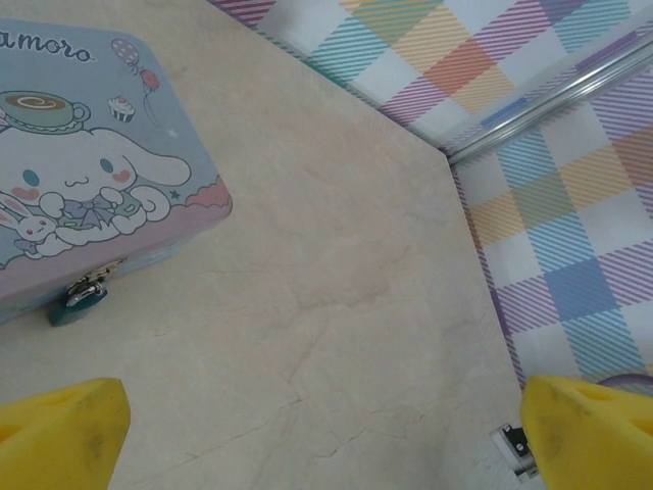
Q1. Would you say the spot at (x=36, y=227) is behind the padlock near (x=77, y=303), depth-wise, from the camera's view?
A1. no

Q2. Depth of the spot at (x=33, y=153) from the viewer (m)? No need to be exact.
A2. 0.18 m

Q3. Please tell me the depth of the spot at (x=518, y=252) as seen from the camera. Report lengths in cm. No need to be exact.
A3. 75 cm

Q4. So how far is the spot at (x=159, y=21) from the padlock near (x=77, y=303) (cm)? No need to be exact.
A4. 29 cm

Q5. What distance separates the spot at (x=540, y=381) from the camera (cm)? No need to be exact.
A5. 9 cm

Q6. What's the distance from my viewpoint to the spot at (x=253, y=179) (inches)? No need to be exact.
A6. 15 in

